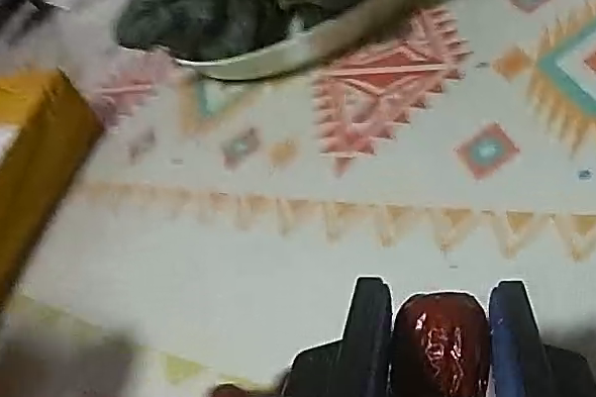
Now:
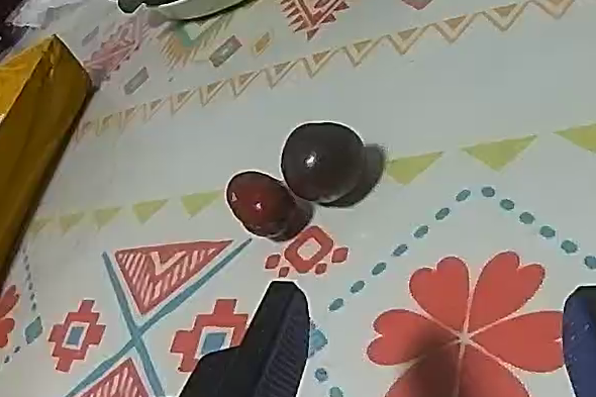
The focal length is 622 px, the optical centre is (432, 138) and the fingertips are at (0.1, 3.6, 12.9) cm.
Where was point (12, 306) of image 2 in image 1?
out of view
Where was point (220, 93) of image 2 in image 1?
[225, 214]
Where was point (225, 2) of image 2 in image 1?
[252, 72]
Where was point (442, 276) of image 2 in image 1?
out of view
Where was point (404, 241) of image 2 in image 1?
out of view
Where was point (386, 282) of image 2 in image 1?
out of view
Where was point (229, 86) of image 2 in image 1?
[236, 208]
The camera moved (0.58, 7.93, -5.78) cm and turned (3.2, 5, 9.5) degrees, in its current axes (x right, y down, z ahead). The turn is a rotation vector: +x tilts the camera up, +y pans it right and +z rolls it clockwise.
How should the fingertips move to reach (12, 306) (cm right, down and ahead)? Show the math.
Match in image 1: out of view, so can't triangulate
Estimated depth ≈ 24.3 cm
Right of the camera ≈ -20.3 cm
Down from the camera ≈ 8.2 cm
From the fingertips = (right, down, depth) − fingertips = (-20.3, 8.2, 24.3) − (0.1, 3.6, 12.9) = (-20.4, 4.6, 11.4) cm
Between the fingers? no
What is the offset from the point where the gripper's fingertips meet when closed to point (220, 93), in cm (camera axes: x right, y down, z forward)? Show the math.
Match in image 1: (225, 214)
Lens distortion: small
Corrected for the turn = (225, 214) rotated by (-3.2, -5, -9.5) degrees = (180, 292)
Disparity in y = 292 − 93 = 199 px
Pixels from centre = 292 − 138 = 154 px
Depth = (focal length × move down − pixels from centre × move ahead) / disparity = (622 × 7.93 − 154 × (-5.78)) / 199 = (4932.46 − (-890.12)) / 199 = 5822.58 / 199 = 29.3 cm
Right of the camera ≈ -10.4 cm
Down from the camera ≈ -2.2 cm
From the fingertips = (right, down, depth) − fingertips = (-10.4, -2.2, 29.3) − (0.1, 3.6, 12.9) = (-10.5, -5.8, 16.4) cm
Between the fingers? no
